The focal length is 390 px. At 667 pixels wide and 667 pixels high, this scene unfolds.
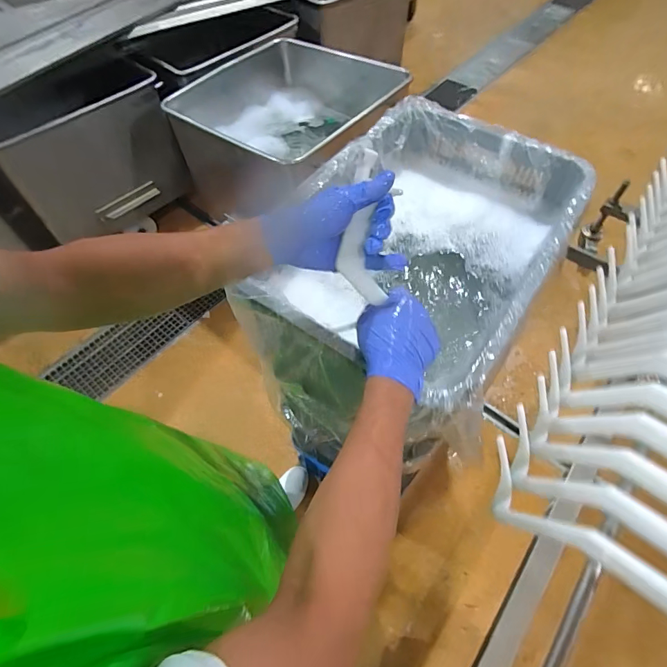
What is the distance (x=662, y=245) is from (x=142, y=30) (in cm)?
201.9

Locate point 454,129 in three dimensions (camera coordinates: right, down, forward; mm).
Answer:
(226, -379, 732)

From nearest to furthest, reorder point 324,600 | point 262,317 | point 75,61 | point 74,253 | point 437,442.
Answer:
point 324,600 → point 74,253 → point 262,317 → point 437,442 → point 75,61

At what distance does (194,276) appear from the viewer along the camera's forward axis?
1.335 ft

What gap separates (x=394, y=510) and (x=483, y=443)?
1.22 meters

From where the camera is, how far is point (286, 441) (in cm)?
145.0

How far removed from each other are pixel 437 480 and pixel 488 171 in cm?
106.7

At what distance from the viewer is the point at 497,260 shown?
663 mm

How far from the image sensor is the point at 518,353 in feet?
5.32

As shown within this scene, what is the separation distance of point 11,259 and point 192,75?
1598mm

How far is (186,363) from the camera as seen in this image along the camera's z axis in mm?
1580

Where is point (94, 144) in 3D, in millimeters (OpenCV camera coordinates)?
(-1018, -803, 1675)

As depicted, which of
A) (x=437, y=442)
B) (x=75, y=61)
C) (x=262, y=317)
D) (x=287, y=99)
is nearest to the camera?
(x=262, y=317)

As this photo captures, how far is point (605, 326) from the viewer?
486mm

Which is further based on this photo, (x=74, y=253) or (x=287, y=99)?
(x=287, y=99)

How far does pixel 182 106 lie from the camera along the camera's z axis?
159.6 centimetres

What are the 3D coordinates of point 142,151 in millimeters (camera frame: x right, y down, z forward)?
(-840, -800, 1727)

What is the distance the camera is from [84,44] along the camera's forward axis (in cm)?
153.6

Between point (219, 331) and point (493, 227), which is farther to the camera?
point (219, 331)

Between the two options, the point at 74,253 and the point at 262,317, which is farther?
the point at 262,317

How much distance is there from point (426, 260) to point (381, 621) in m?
1.06

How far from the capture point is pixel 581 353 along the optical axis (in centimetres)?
47.1

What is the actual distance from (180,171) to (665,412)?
1952mm
